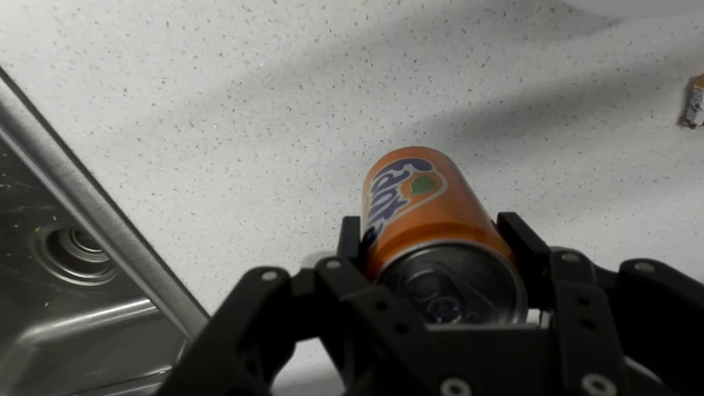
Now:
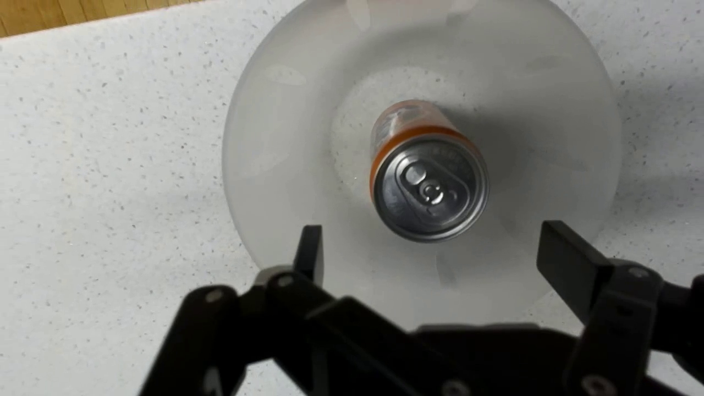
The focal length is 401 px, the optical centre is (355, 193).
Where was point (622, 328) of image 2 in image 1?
on the gripper
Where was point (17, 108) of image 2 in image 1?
out of view
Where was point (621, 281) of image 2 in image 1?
on the gripper
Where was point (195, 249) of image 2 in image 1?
[347, 20]
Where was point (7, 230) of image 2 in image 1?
[134, 38]
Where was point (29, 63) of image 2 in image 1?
out of view
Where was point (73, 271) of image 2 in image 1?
[214, 78]
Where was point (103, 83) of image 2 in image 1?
out of view
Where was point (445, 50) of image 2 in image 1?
out of view
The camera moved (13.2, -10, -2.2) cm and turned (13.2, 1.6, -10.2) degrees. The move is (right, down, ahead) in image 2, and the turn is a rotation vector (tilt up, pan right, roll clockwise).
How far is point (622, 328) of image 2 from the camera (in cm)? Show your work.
Match in image 1: it moves with the camera, so can't triangulate
Depth by eye ≈ 8.3 cm
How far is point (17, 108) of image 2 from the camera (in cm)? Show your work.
Match in image 1: out of view, so can't triangulate
Depth by eye ≈ 29.0 cm
